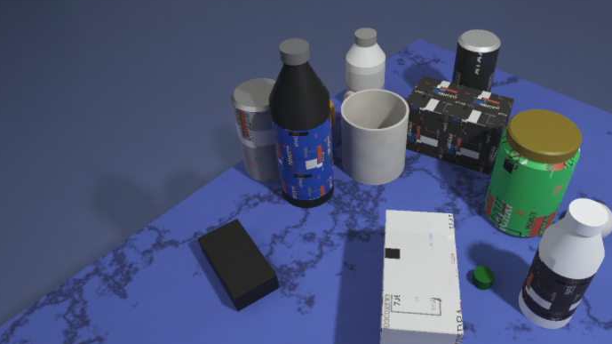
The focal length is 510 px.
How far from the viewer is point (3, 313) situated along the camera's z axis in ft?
4.526

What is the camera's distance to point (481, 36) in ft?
2.067

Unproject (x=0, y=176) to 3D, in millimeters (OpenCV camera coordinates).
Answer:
(-1023, 13, 1762)

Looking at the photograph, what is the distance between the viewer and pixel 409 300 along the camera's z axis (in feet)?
1.433

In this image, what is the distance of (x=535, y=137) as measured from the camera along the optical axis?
1.621 ft

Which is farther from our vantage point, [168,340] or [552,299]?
[168,340]

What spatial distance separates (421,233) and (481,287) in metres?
0.101

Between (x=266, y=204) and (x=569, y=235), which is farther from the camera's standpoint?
(x=266, y=204)

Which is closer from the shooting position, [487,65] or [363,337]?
[363,337]

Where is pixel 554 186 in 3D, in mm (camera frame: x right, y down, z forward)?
(254, 15, 504)

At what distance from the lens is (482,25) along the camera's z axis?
7.455ft

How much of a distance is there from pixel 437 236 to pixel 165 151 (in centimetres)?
145.4

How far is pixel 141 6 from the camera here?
2614 mm

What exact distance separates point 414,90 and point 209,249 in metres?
0.325

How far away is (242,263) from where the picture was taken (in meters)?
0.542

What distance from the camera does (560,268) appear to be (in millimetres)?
429

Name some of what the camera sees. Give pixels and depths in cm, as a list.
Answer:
- jar (532, 172): 49.5 cm
- can (256, 129): 59.4 cm
- bottle (564, 265): 42.3 cm

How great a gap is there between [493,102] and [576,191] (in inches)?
5.91
